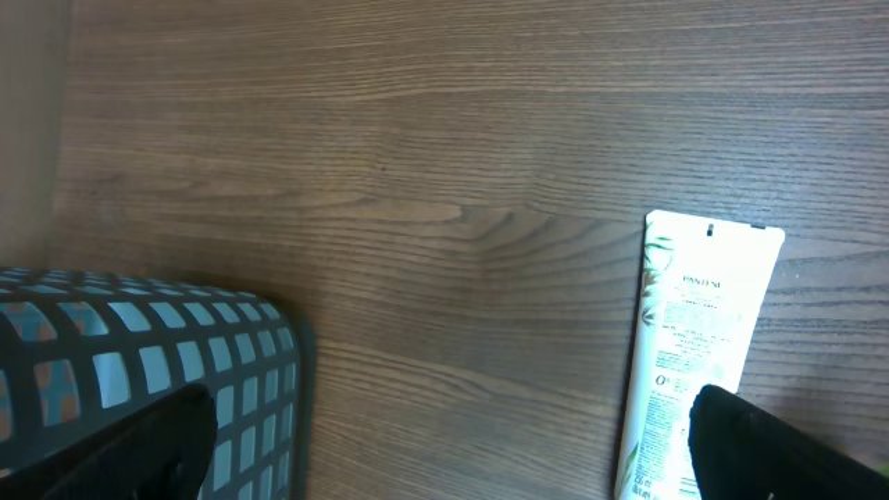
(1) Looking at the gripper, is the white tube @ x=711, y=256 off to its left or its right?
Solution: right
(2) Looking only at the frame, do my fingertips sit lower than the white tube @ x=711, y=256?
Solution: yes
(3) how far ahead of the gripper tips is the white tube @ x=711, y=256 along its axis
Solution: 18.0 cm
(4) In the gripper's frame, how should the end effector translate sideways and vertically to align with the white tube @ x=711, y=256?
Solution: right by 16.6 cm, down by 5.4 cm
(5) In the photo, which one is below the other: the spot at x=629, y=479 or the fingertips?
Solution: the spot at x=629, y=479
